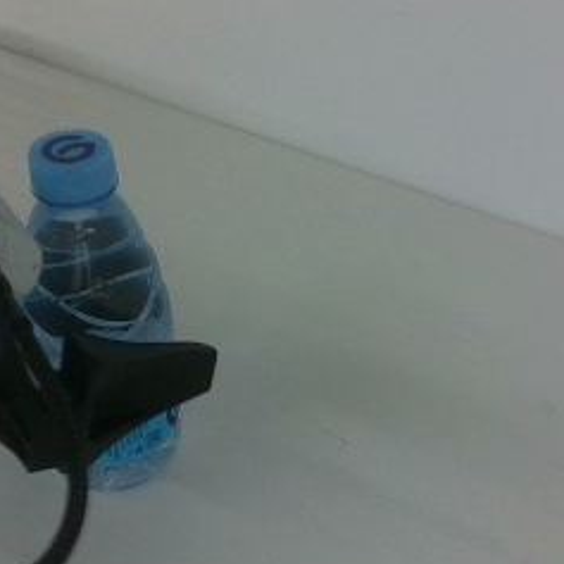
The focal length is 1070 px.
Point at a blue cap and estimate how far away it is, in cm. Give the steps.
Pixel: (74, 174)
Edges: (29, 167), (115, 167)
Size in the image = 115 − 29 = 86 px
Real size ≈ 3.1 cm
Depth = focal length × real size / size in the image = 1070 × 3.1 / 86 = 38.6 cm
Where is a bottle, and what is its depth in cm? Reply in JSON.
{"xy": [101, 289], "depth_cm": 41.3}
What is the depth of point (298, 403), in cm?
52.9
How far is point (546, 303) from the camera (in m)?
0.586
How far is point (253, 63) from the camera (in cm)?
69.1
